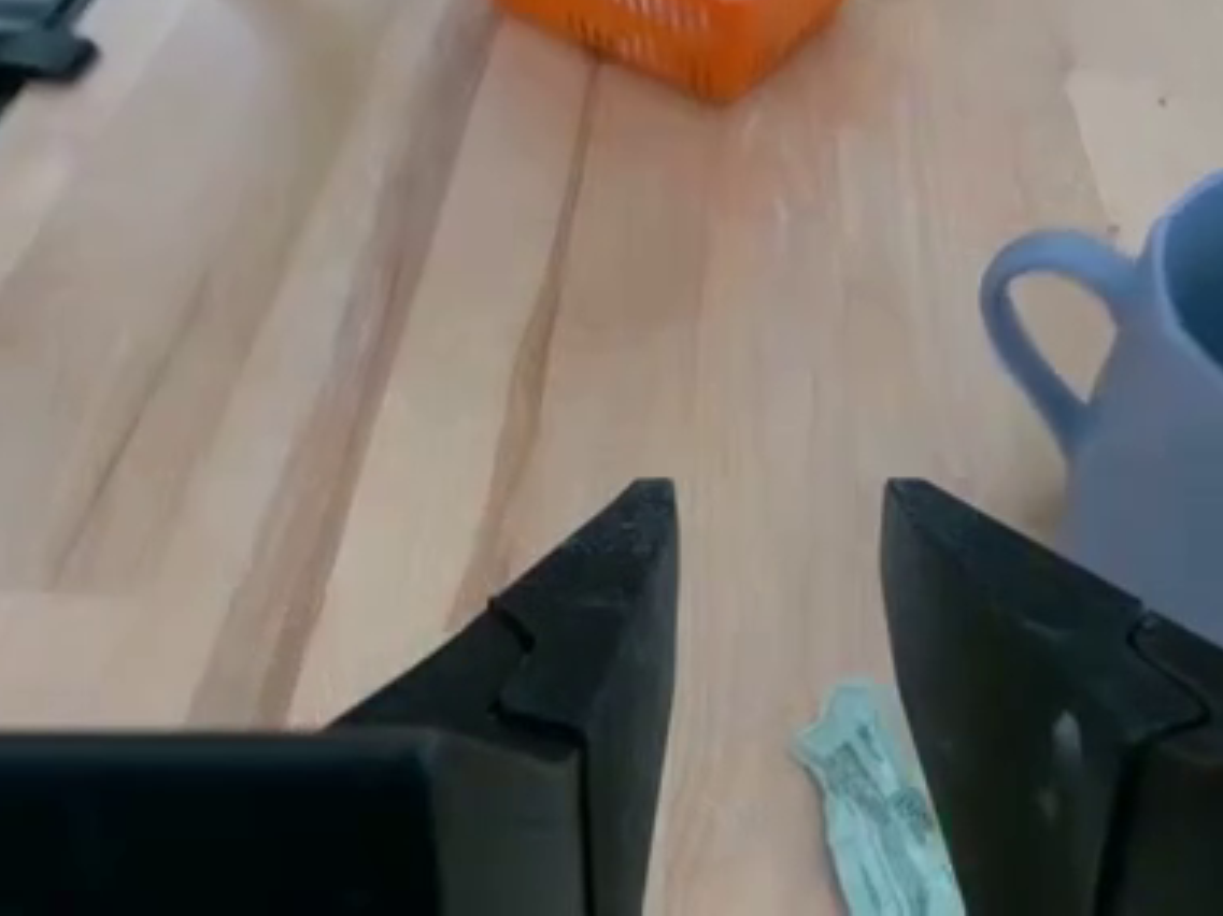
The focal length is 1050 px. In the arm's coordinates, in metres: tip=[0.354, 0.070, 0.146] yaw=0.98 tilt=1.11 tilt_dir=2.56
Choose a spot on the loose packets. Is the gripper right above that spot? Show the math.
Loose packets: at (882, 814)
Where the gripper would land: below the picture
Offset right in the picture ≈ 0.033 m
Offset up in the picture ≈ 0.020 m
Picture right, in the arm's axes = (cos(yaw), sin(yaw)) = (cos(0.98), sin(0.98)) = (0.557, 0.830)
Picture up, in the arm's axes = (-sin(yaw), cos(yaw)) = (-0.830, 0.557)
Move = offset right × picture right + offset up × picture up = 0.033 × (0.557, 0.830) + 0.020 × (-0.830, 0.557) = (0.002, 0.039) m
New position = tip + move = (0.354, 0.070) + (0.002, 0.039) = (0.356, 0.109) m
Distance to move = √(0.002² + 0.039²) = 0.039 m
Lined up (within 0.02 m)? 0.039 ≥ 0.02, so no
